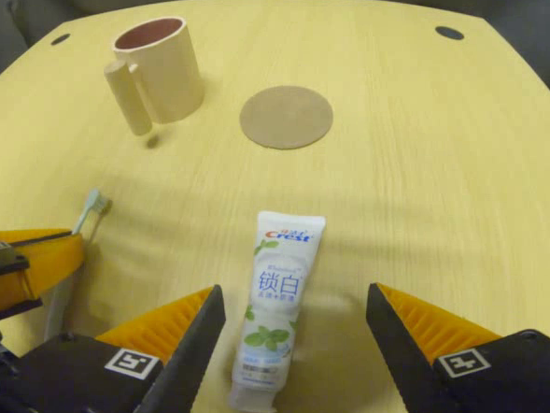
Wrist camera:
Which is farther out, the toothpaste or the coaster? coaster
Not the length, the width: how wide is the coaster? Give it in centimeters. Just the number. 9.4
